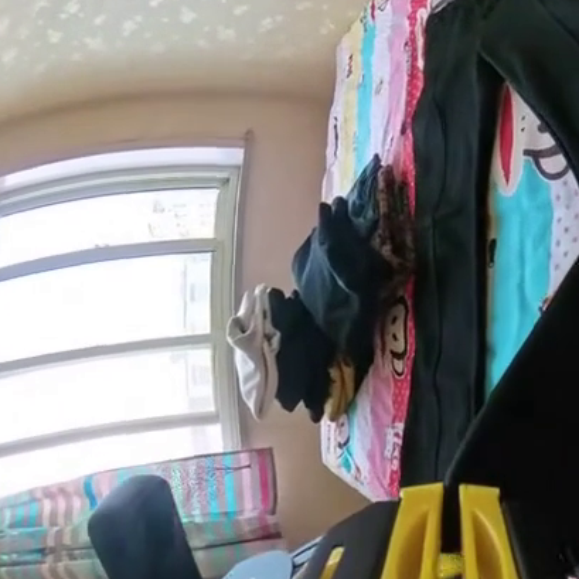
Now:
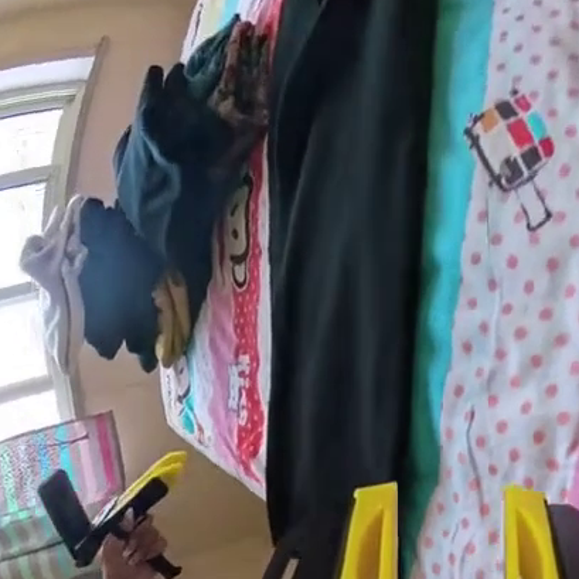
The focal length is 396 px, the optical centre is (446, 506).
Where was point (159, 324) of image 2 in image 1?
[330, 390]
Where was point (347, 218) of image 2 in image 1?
[476, 353]
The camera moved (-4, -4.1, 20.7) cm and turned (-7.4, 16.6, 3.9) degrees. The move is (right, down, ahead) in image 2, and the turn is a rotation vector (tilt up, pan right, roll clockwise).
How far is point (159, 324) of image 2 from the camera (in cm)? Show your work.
In image 1: (330, 390)
Lens distortion: too large to triangulate
Depth ≈ 56.5 cm
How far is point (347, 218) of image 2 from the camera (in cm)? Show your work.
In image 1: (476, 353)
Lens distortion: too large to triangulate
Depth ≈ 25.3 cm
